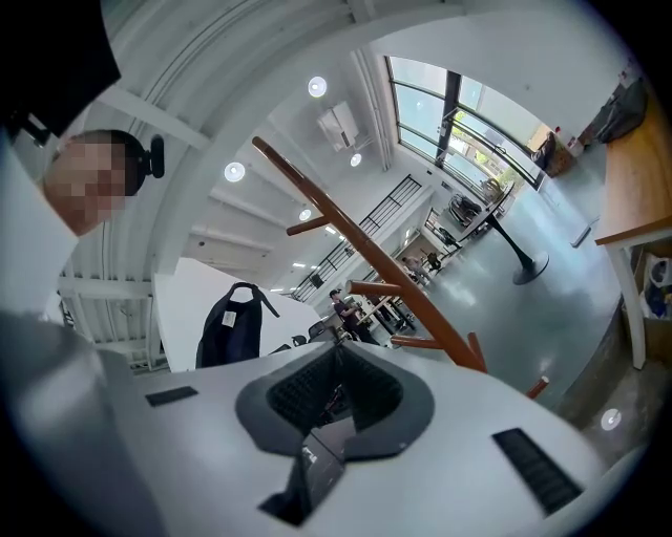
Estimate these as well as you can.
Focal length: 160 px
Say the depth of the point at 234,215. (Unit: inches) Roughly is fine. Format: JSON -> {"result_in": 216}
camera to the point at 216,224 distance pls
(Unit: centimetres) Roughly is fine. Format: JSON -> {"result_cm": 520}
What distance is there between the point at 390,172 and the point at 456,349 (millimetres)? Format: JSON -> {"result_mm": 7338}
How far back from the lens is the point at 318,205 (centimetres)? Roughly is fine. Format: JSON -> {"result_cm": 30}
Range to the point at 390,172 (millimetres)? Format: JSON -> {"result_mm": 5985}
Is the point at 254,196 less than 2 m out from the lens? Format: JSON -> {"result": false}
